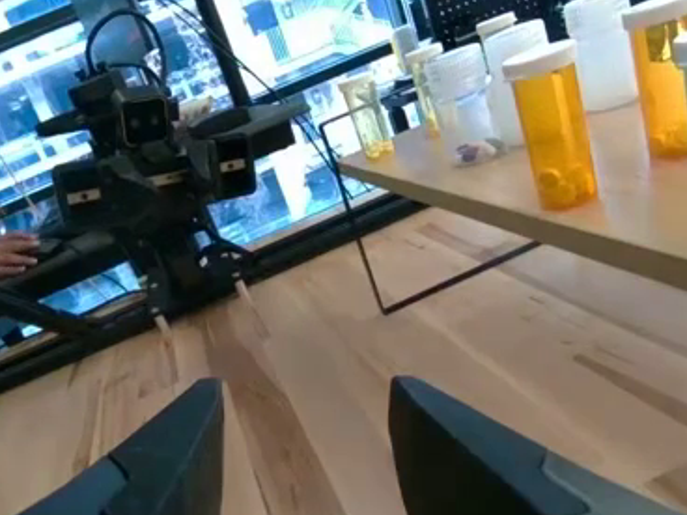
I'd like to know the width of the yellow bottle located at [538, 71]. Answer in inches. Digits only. 0.9
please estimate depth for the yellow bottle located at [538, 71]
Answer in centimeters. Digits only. 22.0
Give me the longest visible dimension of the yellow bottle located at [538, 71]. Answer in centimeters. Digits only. 6.4
